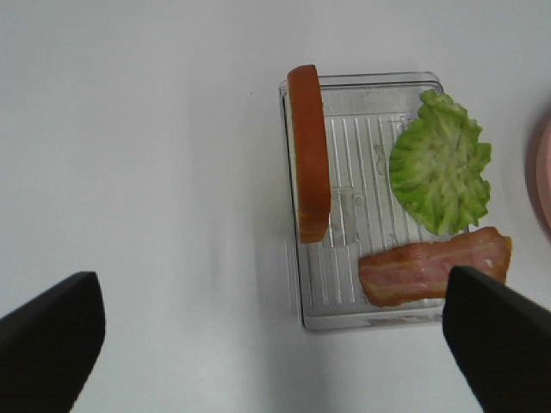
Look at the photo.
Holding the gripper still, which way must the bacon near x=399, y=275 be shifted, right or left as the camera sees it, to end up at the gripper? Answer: left
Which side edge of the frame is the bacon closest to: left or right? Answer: right
